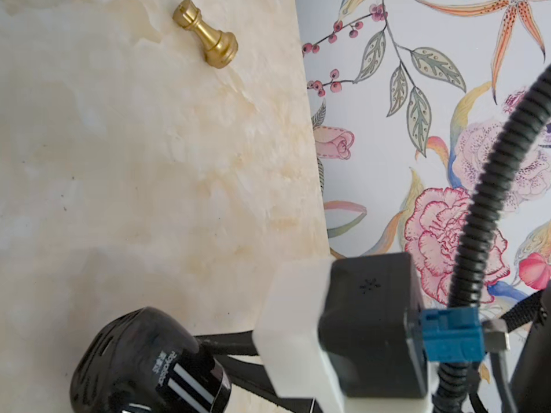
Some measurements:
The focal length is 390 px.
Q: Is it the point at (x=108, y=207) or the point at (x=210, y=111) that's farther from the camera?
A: point at (x=210, y=111)
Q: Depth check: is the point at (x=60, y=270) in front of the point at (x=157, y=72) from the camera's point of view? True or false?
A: True
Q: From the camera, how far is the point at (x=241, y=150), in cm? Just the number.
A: 35.7
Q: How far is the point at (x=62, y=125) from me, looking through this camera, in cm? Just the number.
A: 21.1
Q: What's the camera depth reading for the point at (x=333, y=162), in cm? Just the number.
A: 59.6
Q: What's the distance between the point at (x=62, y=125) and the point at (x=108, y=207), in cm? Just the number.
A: 4.4
